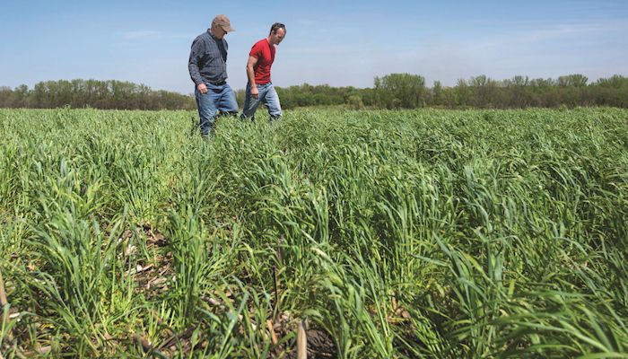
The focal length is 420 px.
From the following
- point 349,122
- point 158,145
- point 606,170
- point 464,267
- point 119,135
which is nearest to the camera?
point 464,267

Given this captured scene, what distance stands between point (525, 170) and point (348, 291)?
2.31 m

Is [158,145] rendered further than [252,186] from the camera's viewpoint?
Yes

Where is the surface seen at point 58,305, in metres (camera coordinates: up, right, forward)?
(-0.52, -1.05, 1.73)

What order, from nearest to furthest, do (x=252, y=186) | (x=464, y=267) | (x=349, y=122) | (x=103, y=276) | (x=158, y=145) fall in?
(x=464, y=267)
(x=103, y=276)
(x=252, y=186)
(x=158, y=145)
(x=349, y=122)

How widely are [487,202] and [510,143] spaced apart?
128 inches

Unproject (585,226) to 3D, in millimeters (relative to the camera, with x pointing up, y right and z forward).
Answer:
(-299, 1723, 2662)

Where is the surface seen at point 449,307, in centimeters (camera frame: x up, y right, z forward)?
(-54, 57, 178)

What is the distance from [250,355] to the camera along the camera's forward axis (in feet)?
5.08

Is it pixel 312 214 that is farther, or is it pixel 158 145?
pixel 158 145

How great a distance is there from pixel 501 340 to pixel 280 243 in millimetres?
1177

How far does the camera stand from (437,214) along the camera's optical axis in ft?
7.88

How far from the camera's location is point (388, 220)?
7.45 ft

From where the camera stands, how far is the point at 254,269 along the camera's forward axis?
216 cm

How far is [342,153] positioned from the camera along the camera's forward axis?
384 centimetres

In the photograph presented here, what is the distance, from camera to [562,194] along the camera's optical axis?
2822 millimetres

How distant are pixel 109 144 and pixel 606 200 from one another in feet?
12.9

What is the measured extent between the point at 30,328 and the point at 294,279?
118cm

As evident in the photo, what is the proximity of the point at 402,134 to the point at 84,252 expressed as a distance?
3.97 metres

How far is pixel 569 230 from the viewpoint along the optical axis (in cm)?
269

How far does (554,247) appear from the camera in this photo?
5.90 feet

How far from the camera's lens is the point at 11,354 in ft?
5.52
